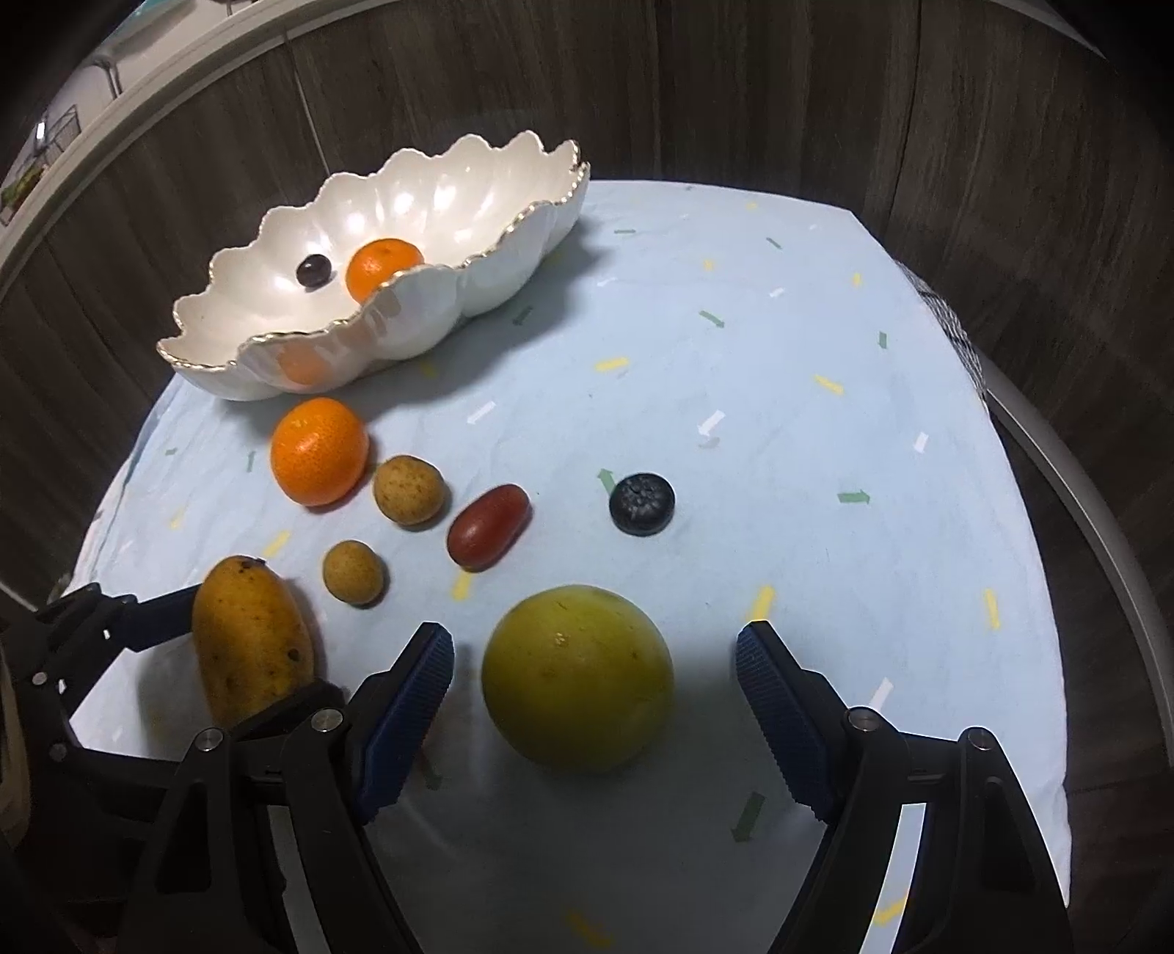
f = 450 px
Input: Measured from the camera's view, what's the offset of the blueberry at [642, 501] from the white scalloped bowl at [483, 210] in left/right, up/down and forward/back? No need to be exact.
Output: 4 in to the right, 9 in down, 5 in back.
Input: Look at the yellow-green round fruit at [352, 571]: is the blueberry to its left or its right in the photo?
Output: Right.
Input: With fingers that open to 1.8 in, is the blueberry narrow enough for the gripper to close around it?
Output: Yes.
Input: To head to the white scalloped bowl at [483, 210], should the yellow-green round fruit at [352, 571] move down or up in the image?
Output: Up.
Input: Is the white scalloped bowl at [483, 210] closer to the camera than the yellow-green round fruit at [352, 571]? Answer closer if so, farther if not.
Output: Farther.
